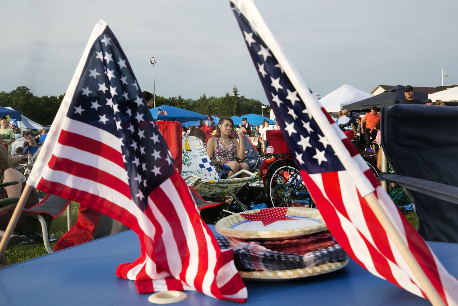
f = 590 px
Query: Estimate the camera's range to the stack of plate located at (280,243). I need it in m. Roughly is fine.
Result: About 1.3 m
Query: What is the depth value of the wicker charger plate located at (272,224) in m? Roughly is fine.
Result: About 1.4 m
Query: I'm checking: the folded flag pattern cloth located at (277,259) further than 3 m from the camera? Write 1 for yes and 0 for no.
Result: 0
Query: Quick one: depth of the surface at (405,164) in m? Roughly is fine.
Result: About 2.1 m
Query: Quick one: depth of the surface at (370,192) in m? Roughly is fine.
Result: About 1.0 m
Query: In this photo, does the surface at (405,167) lie less than 3 m from the point the shot was taken from? Write 1 for yes and 0 for no.
Result: 1
Query: How far is the surface at (370,192) from the folded flag pattern cloth located at (277,259) in m? Roughly is fine.
Result: About 0.3 m
